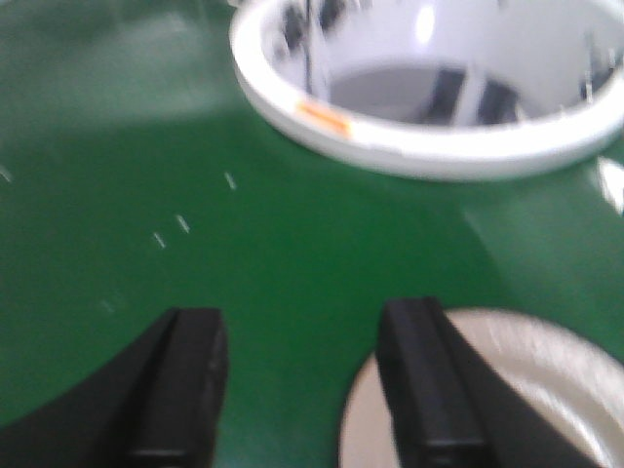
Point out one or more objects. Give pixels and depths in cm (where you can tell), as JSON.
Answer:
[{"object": "pale disk", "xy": [520, 387]}, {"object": "green belt", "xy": [292, 225], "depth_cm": 48.8}]

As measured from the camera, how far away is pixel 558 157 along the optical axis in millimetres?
532

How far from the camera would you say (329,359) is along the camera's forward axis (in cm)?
39.0

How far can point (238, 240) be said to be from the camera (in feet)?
1.561

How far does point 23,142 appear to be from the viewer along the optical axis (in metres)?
0.579

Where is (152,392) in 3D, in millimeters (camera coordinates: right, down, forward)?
(-27, 33, 87)

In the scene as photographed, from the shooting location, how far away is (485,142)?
1.693 feet

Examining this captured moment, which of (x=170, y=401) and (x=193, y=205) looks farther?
(x=193, y=205)

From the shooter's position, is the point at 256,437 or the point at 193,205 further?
the point at 193,205

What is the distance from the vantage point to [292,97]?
0.574 m

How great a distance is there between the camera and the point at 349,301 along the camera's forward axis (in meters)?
0.427

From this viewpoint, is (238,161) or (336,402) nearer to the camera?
(336,402)

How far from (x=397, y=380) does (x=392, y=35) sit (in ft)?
3.244

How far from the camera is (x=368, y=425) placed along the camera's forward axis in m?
0.317

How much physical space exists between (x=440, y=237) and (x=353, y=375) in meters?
0.169

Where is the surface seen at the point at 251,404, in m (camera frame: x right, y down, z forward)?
(-0.039, 0.146, 0.367)

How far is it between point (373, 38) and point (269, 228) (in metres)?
0.650

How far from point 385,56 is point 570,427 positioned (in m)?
0.831
